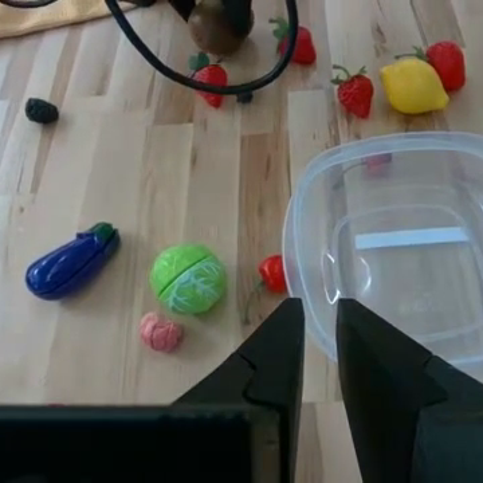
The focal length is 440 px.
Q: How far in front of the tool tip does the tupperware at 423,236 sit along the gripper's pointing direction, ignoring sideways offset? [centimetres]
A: 21.5 cm
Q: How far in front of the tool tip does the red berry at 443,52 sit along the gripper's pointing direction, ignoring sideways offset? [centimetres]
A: 31.5 cm
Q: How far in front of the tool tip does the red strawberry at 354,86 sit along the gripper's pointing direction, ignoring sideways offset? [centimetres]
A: 30.2 cm
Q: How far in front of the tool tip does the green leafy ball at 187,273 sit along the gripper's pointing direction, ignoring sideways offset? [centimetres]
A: 17.1 cm
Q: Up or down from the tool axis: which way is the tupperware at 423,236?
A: down
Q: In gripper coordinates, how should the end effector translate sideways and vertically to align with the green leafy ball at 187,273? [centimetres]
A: 7.9 cm to the left, then 6.2 cm down
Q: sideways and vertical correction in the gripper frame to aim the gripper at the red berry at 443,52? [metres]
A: 0.124 m to the right, then 0.084 m up
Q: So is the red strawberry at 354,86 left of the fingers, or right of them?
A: right
